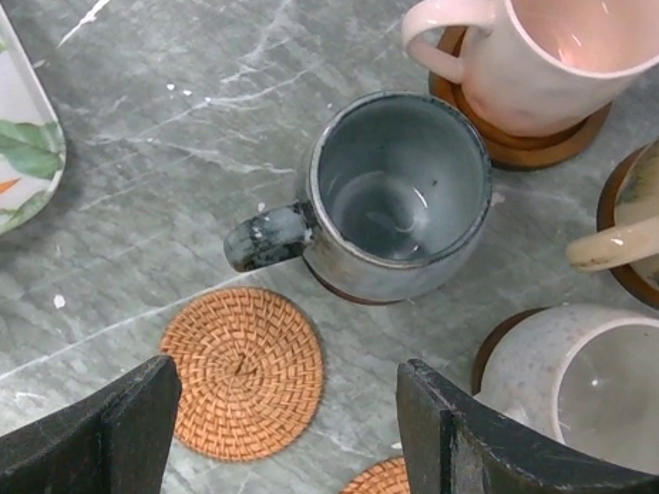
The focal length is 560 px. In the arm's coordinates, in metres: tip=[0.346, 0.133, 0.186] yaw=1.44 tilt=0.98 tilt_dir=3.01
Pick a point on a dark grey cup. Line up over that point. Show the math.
Dark grey cup: at (385, 222)
Going straight down, the gripper lands at: (302, 360)
Error right in the picture ≈ 0.047 m
Error up in the picture ≈ 0.079 m
Picture right, in the arm's axes = (cos(yaw), sin(yaw)) = (cos(1.44), sin(1.44)) = (0.130, 0.991)
Picture up, in the arm's axes = (-sin(yaw), cos(yaw)) = (-0.991, 0.130)
Move = error right × picture right + error up × picture up = 0.047 × (0.130, 0.991) + 0.079 × (-0.991, 0.130) = (-0.072, 0.057) m
New position = tip + move = (0.346, 0.133) + (-0.072, 0.057) = (0.274, 0.190) m
Length of the move = √((-0.072)² + 0.057²) = 0.092 m
Lined up already (within 0.02 m)? 0.092 ≥ 0.02, so no
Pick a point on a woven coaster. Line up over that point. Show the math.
Woven coaster: at (245, 350)
Going straight down, the gripper lands at: (302, 360)
Error right in the picture ≈ -0.033 m
Error up in the picture ≈ 0.006 m
Picture right, in the arm's axes = (cos(yaw), sin(yaw)) = (cos(1.44), sin(1.44)) = (0.130, 0.991)
Picture up, in the arm's axes = (-sin(yaw), cos(yaw)) = (-0.991, 0.130)
Move = error right × picture right + error up × picture up = -0.033 × (0.130, 0.991) + 0.006 × (-0.991, 0.130) = (-0.010, -0.032) m
New position = tip + move = (0.346, 0.133) + (-0.010, -0.032) = (0.336, 0.101) m
Length of the move = √((-0.010)² + (-0.032)²) = 0.034 m
Lined up already (within 0.02 m)? 0.034 ≥ 0.02, so no
